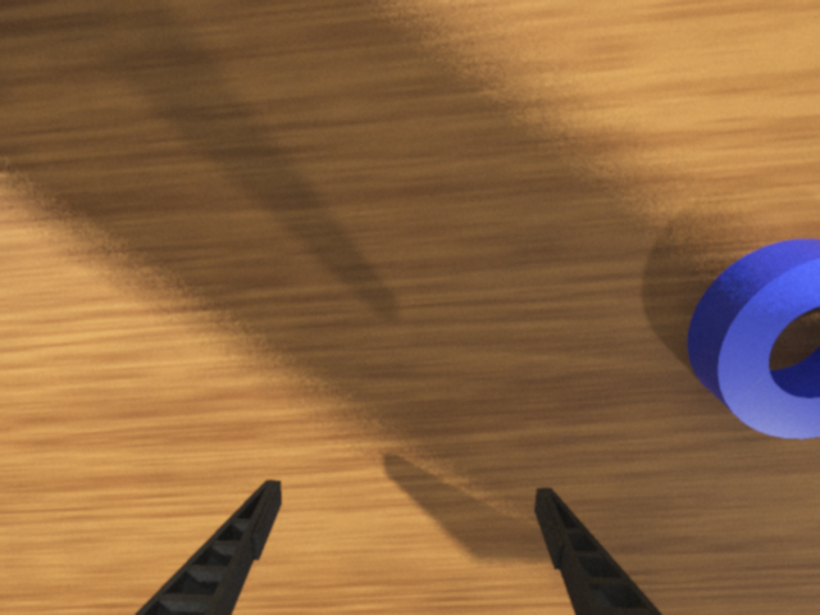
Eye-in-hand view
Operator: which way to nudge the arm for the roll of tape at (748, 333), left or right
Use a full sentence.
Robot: Relative to the gripper, the roll of tape at (748, 333) is on the right.
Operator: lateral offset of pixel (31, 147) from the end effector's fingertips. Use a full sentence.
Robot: The left/right displacement of pixel (31, 147) relative to the tool tip is 11.8 cm to the left.
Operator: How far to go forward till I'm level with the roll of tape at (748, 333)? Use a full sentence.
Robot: Only counting the approach direction, the roll of tape at (748, 333) is forward of the fingertip plane by 2.1 cm.
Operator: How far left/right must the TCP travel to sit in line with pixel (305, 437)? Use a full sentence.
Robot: The lateral shift required before the jaws line up with pixel (305, 437) is 4.0 cm to the left.
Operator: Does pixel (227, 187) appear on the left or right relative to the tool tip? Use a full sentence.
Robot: Compared with the jaws, pixel (227, 187) is off to the left.
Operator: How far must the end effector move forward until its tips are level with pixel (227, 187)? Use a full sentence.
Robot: The approach-axis offset between the TCP and pixel (227, 187) is 3.8 cm.
